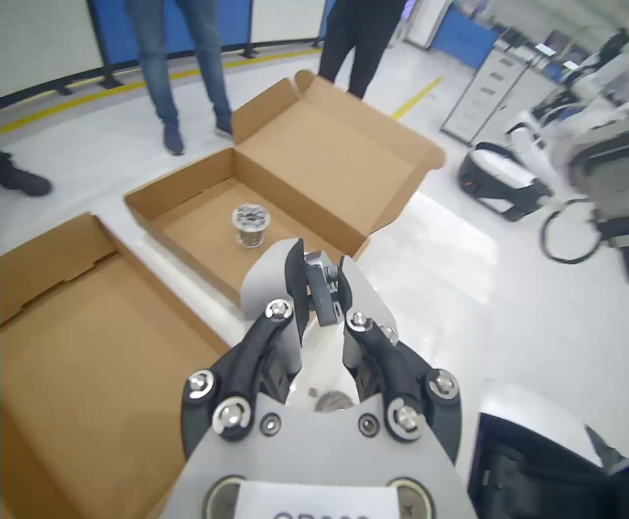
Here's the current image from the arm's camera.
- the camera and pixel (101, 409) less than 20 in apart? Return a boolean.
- True
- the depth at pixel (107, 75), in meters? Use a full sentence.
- The distance between the lens and pixel (107, 75) is 1.524 m.
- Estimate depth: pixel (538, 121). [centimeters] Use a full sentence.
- Seen from the camera, pixel (538, 121) lies at a depth of 230.6 cm.
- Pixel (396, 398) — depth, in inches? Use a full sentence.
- The camera sees pixel (396, 398) at a depth of 2.5 in.
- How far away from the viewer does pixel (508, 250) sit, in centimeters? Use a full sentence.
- Seen from the camera, pixel (508, 250) lies at a depth of 165.0 cm.
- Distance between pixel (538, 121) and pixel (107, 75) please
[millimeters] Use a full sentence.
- The distance from pixel (538, 121) to pixel (107, 75) is 3977 mm.
